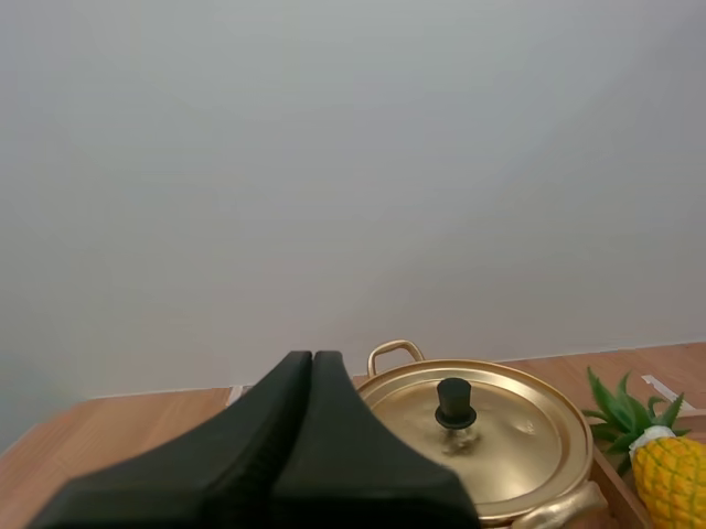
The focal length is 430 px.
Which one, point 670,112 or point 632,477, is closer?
point 632,477

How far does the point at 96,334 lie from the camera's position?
0.490m

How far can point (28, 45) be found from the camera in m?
0.400

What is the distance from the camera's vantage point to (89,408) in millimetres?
495

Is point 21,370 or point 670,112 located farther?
point 21,370

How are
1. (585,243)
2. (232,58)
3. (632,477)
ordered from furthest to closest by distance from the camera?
(585,243)
(232,58)
(632,477)

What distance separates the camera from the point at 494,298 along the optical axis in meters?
0.487

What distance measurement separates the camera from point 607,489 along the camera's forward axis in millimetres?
299

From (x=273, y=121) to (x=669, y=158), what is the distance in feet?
1.352

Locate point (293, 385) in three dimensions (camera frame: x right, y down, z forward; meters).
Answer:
(-0.015, 0.028, 0.098)

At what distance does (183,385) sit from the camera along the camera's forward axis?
512mm

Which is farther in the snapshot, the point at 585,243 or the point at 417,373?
the point at 585,243

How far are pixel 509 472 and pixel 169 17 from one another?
46.7 centimetres

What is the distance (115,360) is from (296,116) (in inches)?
13.88

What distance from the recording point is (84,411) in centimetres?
48.8

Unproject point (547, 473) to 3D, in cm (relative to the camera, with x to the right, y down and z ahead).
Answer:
(10.8, 12.2, 24.6)

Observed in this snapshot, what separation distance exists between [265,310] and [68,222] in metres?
0.227

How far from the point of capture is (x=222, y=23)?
1.313ft

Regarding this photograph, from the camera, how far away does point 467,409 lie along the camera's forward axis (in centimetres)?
28.8

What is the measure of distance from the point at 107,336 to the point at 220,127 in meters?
0.276

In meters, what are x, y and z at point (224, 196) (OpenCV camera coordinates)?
(-0.142, -0.070, 0.448)

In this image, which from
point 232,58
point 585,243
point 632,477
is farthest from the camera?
point 585,243

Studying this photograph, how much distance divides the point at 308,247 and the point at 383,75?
19.0cm
